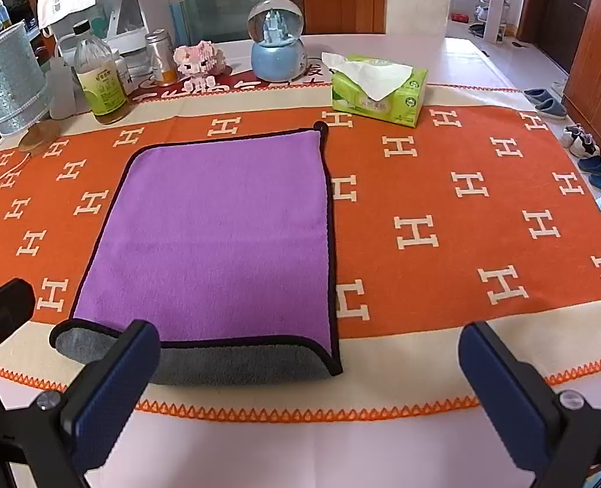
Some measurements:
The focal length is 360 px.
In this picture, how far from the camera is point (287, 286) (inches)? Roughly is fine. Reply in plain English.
Along the camera's viewing axis, point (287, 286) is 14 inches out.
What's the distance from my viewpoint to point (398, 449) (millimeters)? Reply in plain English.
The estimated depth of point (398, 449) from the camera is 258 millimeters.
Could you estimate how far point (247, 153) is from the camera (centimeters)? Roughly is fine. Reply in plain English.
In camera coordinates, point (247, 153) has a depth of 47 centimeters.
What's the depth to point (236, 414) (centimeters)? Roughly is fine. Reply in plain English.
From the lens, point (236, 414) is about 29 centimeters away.
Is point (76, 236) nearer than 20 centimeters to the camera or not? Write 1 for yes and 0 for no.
0
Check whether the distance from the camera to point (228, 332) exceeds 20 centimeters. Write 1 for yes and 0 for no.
1
